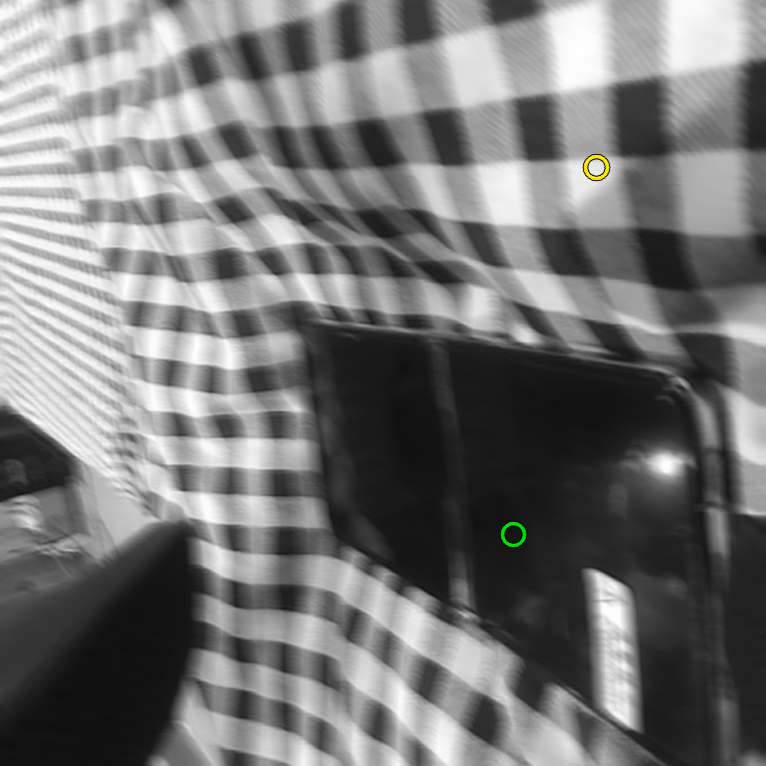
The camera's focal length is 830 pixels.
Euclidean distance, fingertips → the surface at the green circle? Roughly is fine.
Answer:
58 mm
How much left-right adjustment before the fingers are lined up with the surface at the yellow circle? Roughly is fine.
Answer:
18 mm to the right
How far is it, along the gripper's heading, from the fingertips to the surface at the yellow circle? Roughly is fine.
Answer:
15 mm
